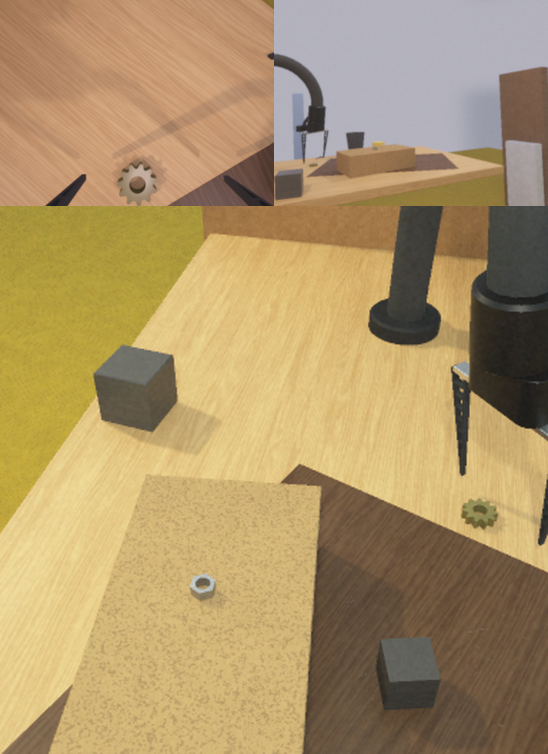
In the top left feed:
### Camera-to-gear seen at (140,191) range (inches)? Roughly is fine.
Around 5 inches

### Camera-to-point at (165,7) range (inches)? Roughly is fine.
Around 6 inches

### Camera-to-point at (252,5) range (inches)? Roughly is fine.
Around 6 inches

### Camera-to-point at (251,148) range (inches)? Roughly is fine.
Around 5 inches

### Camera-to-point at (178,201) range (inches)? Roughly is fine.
Around 5 inches

